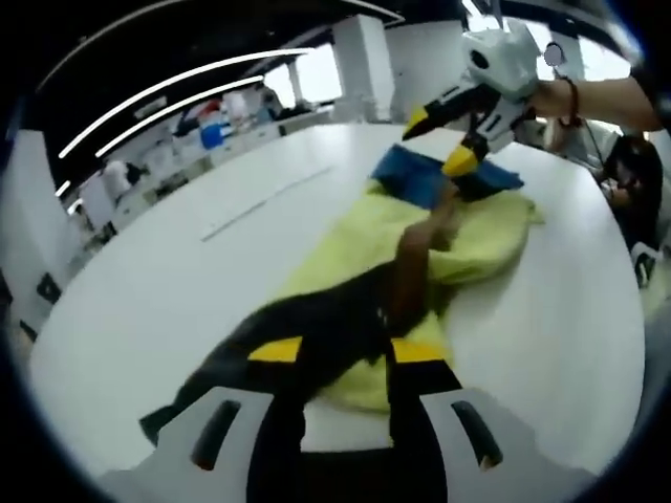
(1) What depth would a depth sensor at the camera report for the surface at 176,149?
Solution: 5.0 ft
(2) How far into the scene is the surface at 191,109, counting from the camera?
Solution: 12.5 ft
(3) How far does the camera sit from the surface at 297,93?
Solution: 14.8 ft
(4) Which sits in front relative to the camera, the surface at 370,375 or the surface at 327,211?
Solution: the surface at 370,375
